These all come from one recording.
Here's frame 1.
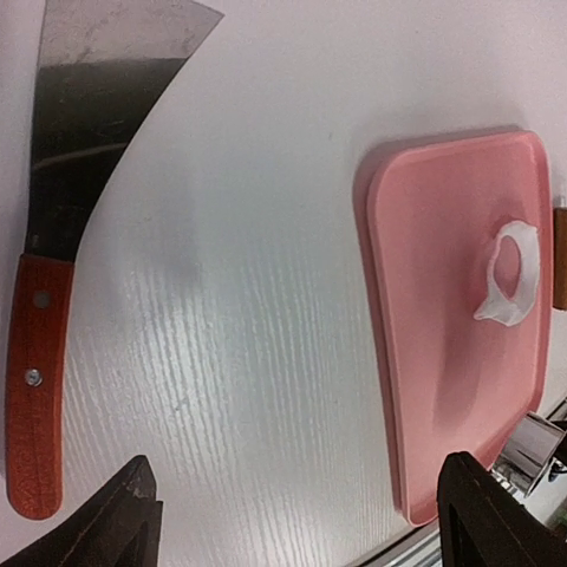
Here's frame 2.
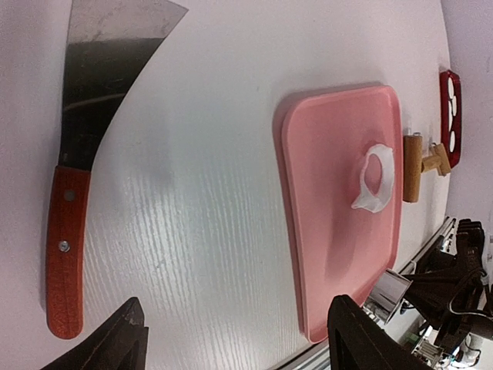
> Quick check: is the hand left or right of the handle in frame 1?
Right
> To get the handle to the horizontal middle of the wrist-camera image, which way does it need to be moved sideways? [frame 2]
Right
